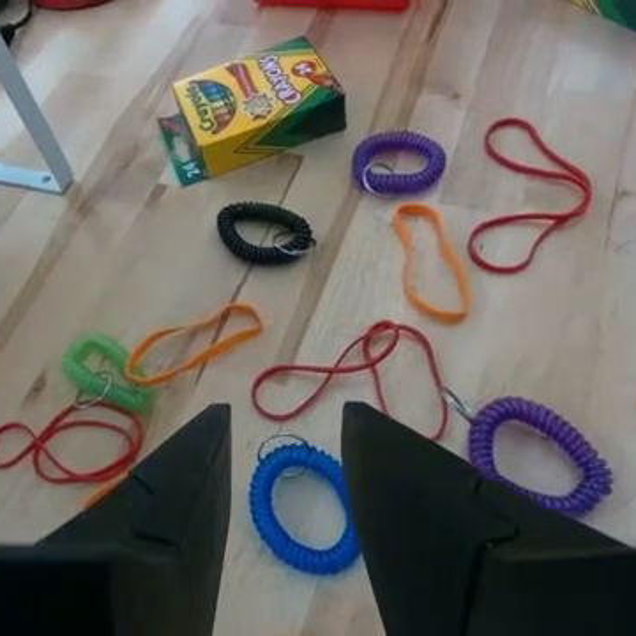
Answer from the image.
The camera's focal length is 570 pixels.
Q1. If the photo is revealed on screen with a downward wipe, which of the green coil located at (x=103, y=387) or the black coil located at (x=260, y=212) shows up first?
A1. The black coil.

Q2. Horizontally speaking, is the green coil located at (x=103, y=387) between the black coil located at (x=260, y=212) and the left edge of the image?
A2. Yes.

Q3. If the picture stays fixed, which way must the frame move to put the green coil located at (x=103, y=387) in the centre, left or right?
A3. Left.

